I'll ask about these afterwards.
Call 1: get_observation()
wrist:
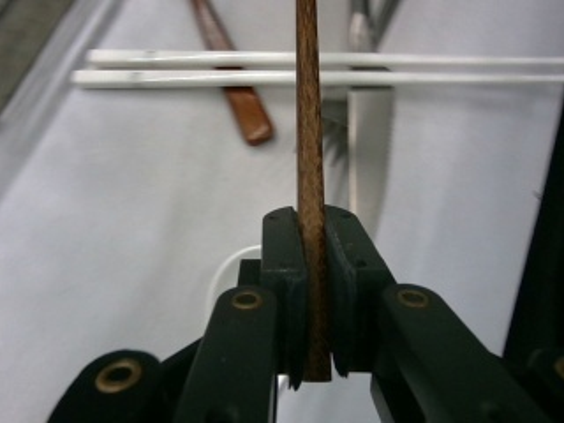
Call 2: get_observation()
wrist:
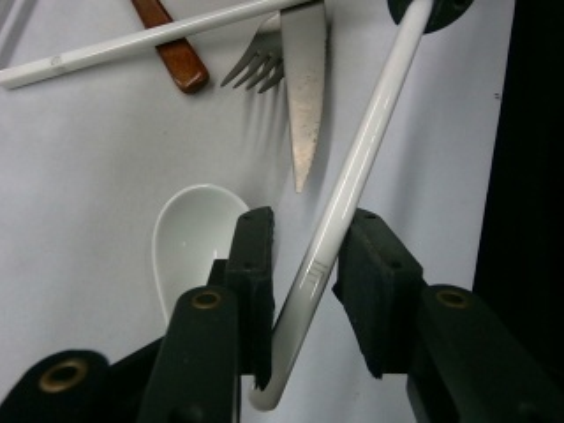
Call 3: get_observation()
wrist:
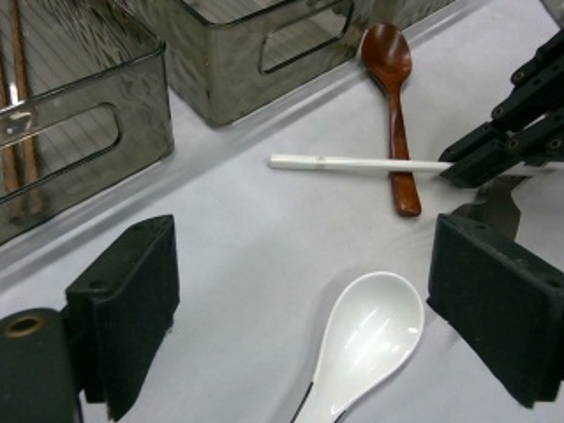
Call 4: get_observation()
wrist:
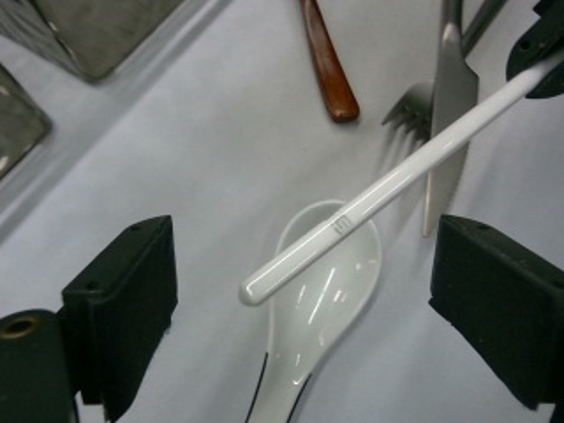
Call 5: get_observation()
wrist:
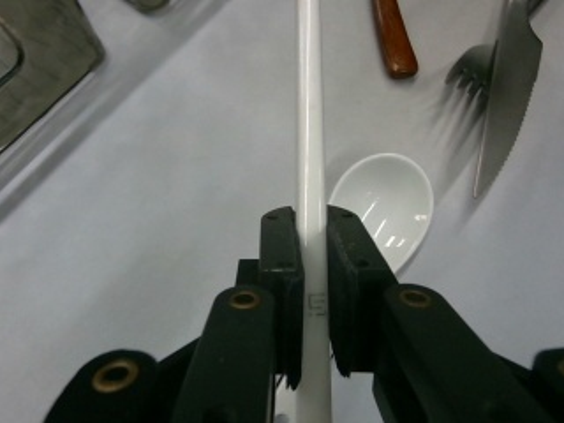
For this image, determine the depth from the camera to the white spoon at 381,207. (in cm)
16.6 centimeters
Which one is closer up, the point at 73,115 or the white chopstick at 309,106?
the white chopstick at 309,106
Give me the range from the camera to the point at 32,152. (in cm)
17.9 centimeters
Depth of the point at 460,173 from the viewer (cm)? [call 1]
18.7 centimeters
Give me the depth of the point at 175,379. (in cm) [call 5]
6.2 centimeters
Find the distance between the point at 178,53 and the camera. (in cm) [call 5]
19.7 centimeters
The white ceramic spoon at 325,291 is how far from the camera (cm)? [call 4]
15.8 centimeters
